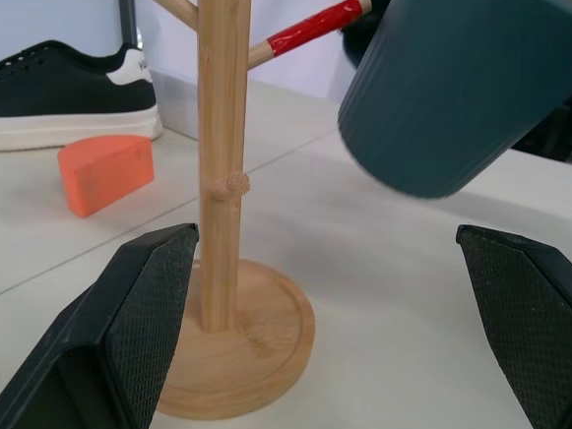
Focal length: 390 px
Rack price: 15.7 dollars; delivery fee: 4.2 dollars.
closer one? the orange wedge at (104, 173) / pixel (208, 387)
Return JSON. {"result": "pixel (208, 387)"}
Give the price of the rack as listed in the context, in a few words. 15.7 dollars
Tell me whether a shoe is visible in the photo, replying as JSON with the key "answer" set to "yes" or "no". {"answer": "yes"}
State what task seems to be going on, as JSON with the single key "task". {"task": "hanging a mug on a wooden rack or taking it off"}
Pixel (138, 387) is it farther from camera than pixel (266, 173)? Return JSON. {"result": false}
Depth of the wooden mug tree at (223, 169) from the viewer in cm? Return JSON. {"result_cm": 18.3}
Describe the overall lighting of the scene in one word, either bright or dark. Bright
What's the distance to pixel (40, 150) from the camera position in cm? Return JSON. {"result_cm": 45.1}
